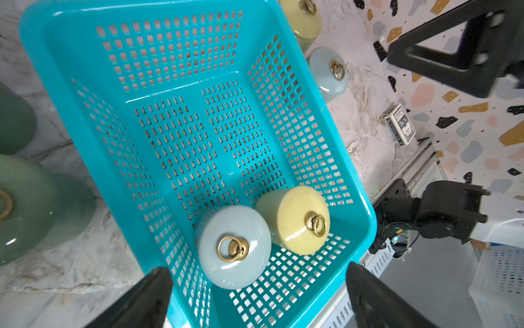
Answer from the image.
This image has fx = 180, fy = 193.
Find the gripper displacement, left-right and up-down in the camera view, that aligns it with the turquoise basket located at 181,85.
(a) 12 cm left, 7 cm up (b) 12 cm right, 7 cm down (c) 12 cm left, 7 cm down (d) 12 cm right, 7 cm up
(a)
